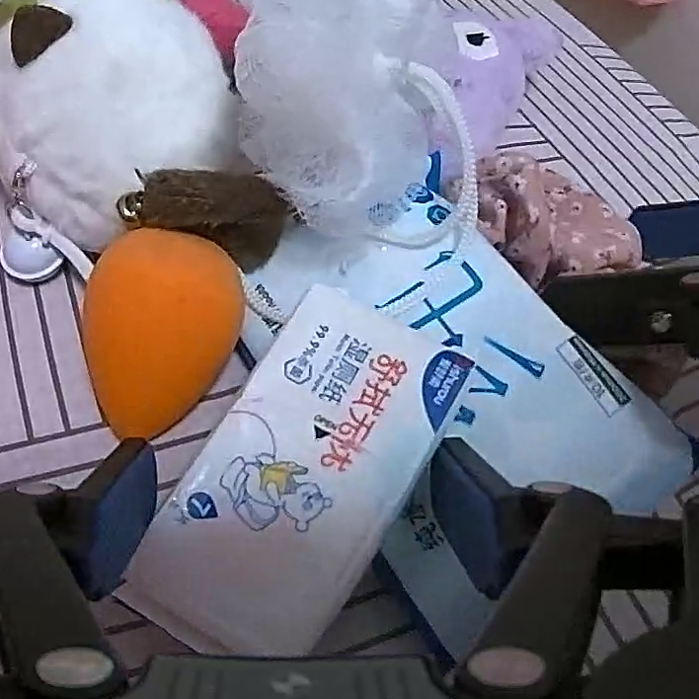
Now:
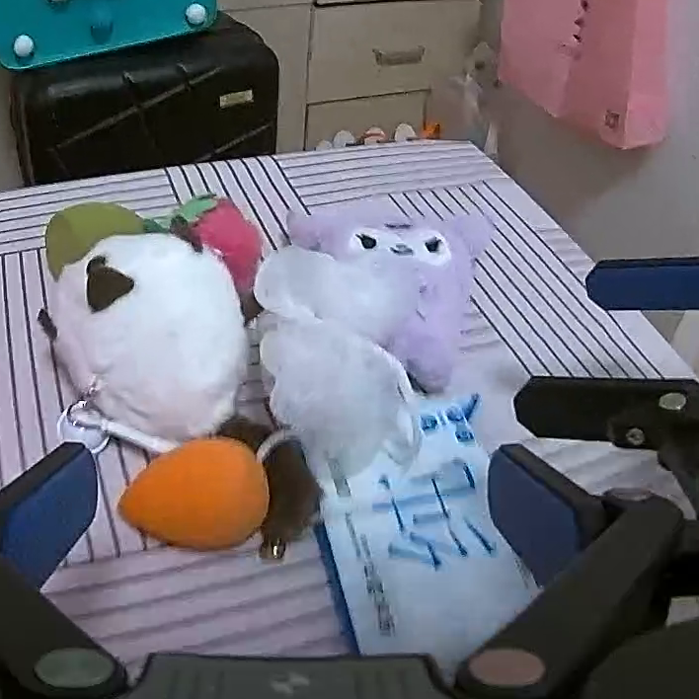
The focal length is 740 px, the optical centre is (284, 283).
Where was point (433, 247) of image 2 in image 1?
[477, 40]
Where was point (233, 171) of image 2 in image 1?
out of view
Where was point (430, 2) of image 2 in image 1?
out of view
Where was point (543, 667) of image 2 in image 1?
on the gripper
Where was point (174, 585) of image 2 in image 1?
hidden
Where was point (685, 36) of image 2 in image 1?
out of view
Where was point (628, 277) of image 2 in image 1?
moved
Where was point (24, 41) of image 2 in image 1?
out of view
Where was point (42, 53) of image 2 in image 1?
out of view
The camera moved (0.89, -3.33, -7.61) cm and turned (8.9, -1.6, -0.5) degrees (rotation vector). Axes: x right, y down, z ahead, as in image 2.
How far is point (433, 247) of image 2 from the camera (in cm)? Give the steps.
In image 1: (477, 40)
Lens distortion: too large to triangulate
Depth: about 34.6 cm
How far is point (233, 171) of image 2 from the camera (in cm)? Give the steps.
In image 1: out of view, so can't triangulate
Depth: about 44.7 cm
